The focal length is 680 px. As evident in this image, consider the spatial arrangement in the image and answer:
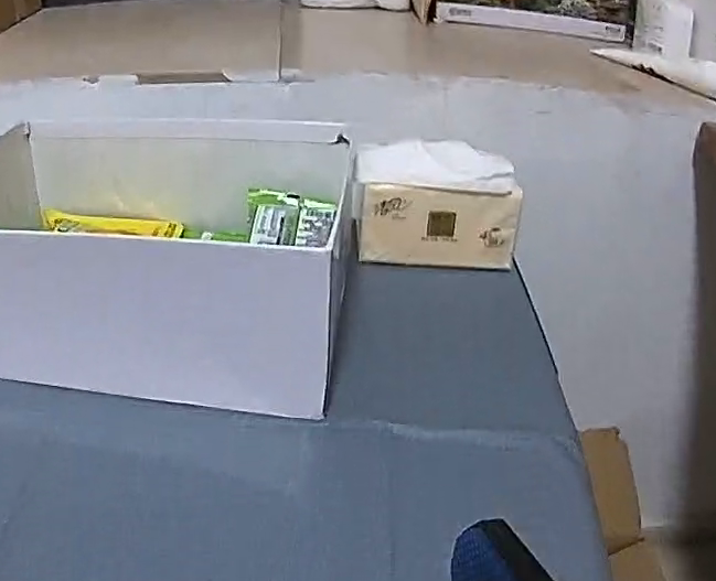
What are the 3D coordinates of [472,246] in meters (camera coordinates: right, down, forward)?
(0.098, -0.037, 0.569)

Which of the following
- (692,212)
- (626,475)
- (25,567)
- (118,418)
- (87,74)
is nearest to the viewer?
(25,567)

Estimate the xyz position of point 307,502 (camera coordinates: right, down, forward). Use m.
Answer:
(-0.025, 0.115, 0.360)

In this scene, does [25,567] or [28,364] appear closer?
[25,567]

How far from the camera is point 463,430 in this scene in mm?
420

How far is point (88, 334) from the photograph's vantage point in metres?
0.390

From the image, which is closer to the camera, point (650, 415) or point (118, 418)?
point (118, 418)

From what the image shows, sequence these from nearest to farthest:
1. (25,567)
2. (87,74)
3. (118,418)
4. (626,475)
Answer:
(25,567)
(118,418)
(87,74)
(626,475)

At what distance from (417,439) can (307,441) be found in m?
0.068

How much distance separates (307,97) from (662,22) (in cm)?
51.2

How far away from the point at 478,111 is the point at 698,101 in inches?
11.49

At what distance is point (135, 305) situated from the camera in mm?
375

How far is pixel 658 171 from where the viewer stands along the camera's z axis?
0.710 m

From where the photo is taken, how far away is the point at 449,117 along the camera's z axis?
66.4 cm

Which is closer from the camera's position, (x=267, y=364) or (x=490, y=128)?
(x=267, y=364)

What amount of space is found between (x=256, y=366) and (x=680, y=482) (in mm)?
889

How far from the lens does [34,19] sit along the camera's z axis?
3.097 feet

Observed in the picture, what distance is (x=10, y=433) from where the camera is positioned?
0.374 metres

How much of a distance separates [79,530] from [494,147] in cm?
53.9

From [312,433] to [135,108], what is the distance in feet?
1.304

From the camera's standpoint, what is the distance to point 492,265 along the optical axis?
58.1 centimetres

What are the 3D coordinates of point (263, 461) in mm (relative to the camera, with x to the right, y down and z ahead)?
(-53, 99, 383)

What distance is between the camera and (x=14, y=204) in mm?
522
